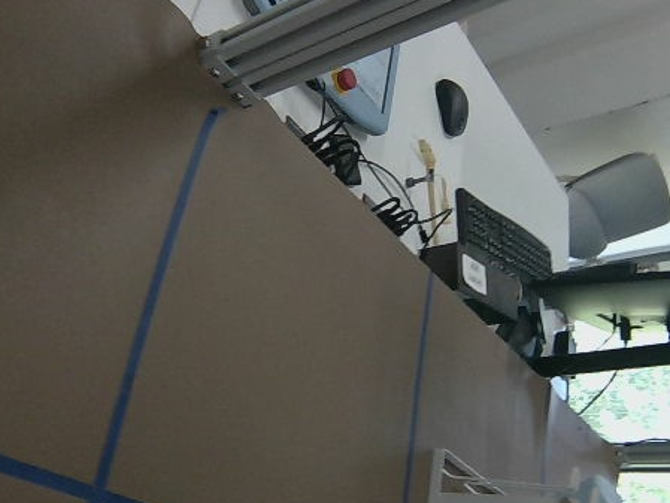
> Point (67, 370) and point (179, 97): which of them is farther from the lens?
point (179, 97)
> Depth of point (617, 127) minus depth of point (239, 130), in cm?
171.5cm
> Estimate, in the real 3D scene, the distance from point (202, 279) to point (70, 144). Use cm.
15.1cm
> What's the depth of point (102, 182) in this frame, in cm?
52.5cm
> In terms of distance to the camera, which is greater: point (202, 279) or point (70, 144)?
point (202, 279)
